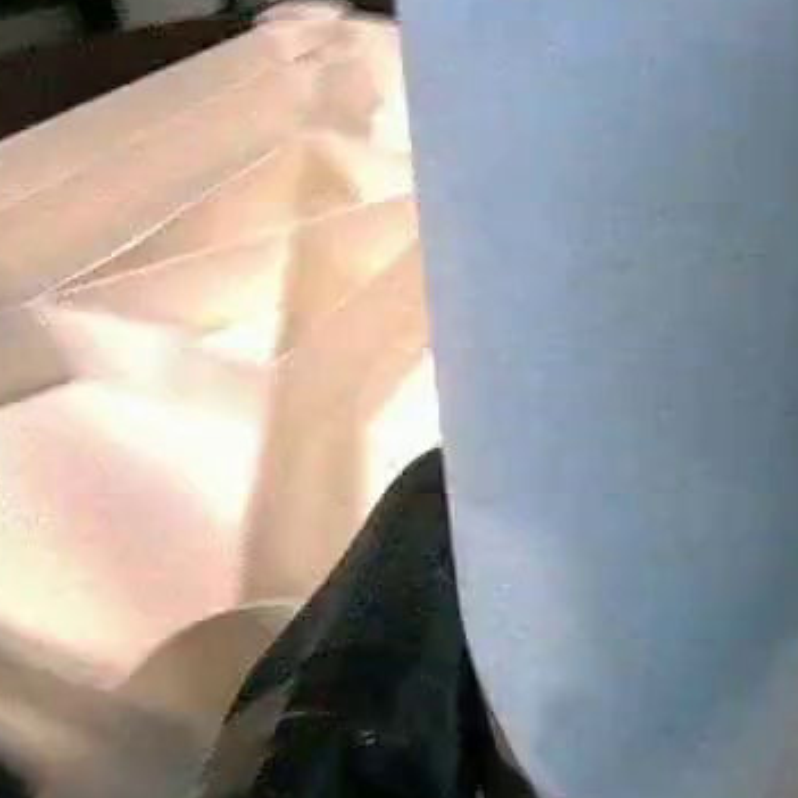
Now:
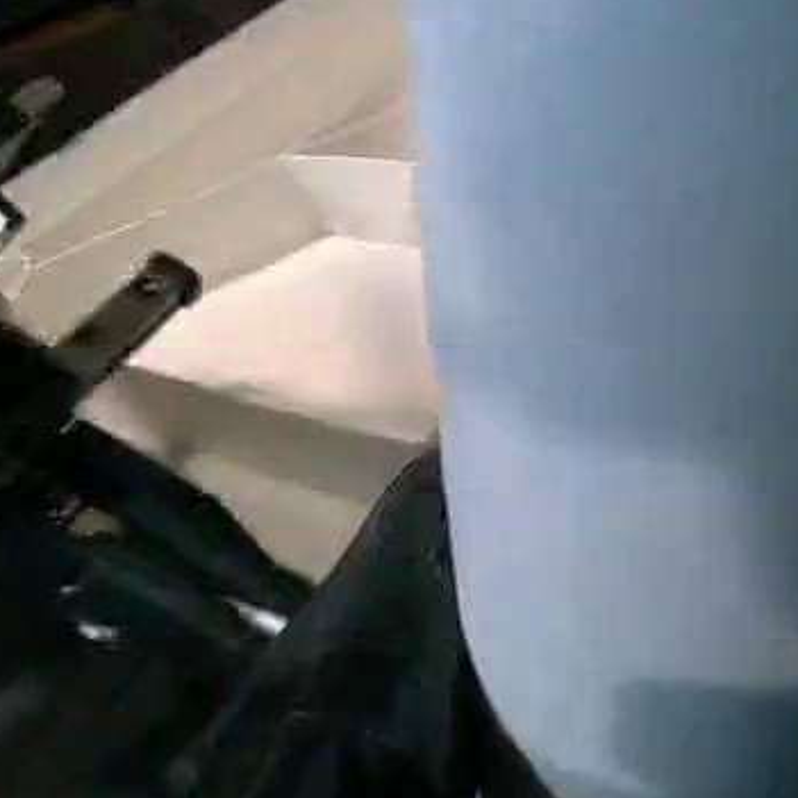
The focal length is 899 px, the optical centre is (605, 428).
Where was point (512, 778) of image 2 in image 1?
on the gripper
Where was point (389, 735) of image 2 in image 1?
on the gripper
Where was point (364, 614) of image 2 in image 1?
on the gripper
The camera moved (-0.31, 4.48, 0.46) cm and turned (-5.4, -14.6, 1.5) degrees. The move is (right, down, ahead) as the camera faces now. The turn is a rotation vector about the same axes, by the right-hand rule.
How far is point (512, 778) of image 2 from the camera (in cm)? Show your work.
Match in image 1: it moves with the camera, so can't triangulate
Estimated depth ≈ 7.6 cm
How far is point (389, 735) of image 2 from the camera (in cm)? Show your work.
Match in image 1: it moves with the camera, so can't triangulate
Estimated depth ≈ 6.4 cm
